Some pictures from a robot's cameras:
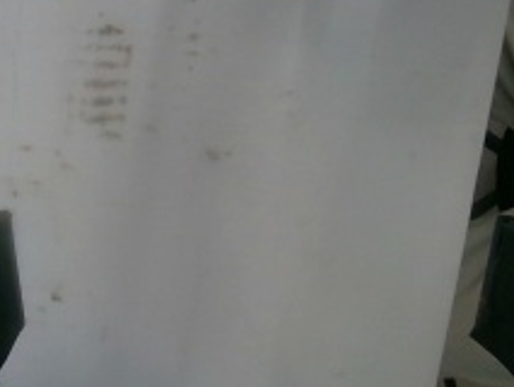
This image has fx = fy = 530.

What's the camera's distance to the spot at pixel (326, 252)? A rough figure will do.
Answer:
34 centimetres.
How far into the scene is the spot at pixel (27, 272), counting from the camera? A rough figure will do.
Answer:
34 centimetres.
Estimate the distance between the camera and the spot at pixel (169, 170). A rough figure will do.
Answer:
34 centimetres.
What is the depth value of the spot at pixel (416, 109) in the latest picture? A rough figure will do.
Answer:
34 centimetres.
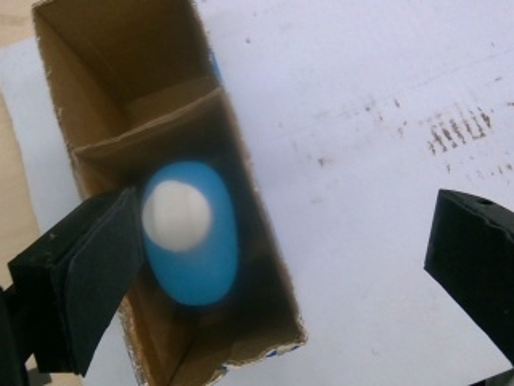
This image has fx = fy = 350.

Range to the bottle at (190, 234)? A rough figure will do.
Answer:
17 centimetres.
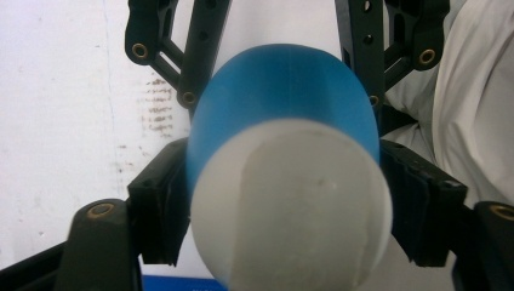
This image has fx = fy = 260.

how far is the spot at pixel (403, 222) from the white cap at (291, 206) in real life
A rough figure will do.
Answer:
5 centimetres.
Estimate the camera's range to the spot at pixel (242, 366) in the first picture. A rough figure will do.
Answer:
35 centimetres.
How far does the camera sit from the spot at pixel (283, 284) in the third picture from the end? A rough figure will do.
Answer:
34 centimetres.
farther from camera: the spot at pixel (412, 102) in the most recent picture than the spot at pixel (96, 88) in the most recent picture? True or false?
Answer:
True.
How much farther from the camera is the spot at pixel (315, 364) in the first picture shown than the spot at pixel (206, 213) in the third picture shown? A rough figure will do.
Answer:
29 centimetres.
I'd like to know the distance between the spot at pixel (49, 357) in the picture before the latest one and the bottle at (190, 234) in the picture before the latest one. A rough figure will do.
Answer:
10 centimetres.
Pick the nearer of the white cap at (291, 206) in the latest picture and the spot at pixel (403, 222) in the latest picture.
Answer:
The white cap at (291, 206) in the latest picture.
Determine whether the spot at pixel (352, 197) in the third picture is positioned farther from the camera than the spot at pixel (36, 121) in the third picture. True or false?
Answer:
False.
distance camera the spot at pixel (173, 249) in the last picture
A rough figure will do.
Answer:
8 centimetres.
